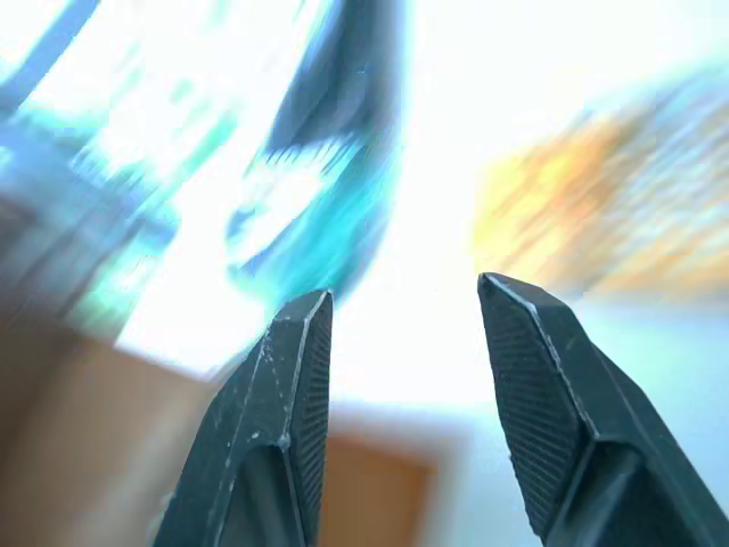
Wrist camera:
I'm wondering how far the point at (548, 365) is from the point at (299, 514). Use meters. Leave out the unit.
0.044

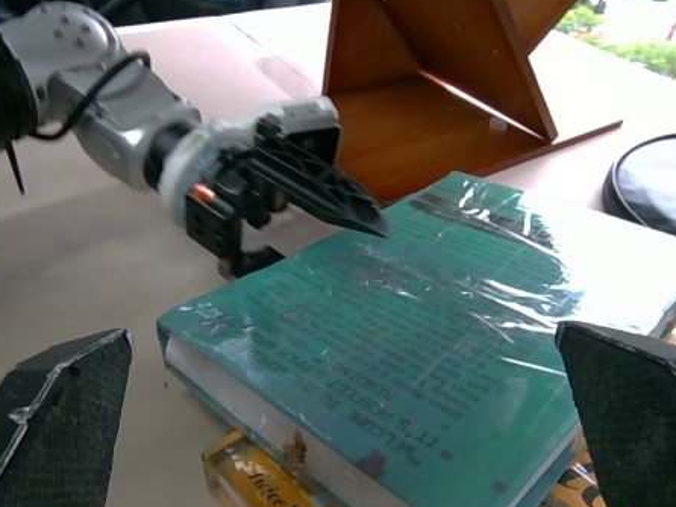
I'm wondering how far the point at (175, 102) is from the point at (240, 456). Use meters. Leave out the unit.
0.196

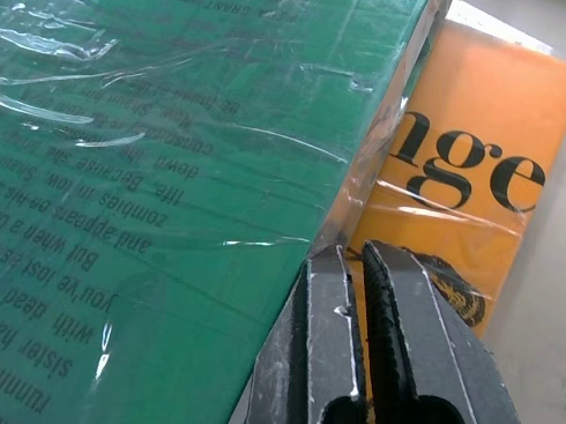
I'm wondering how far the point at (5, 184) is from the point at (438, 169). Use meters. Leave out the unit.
0.116

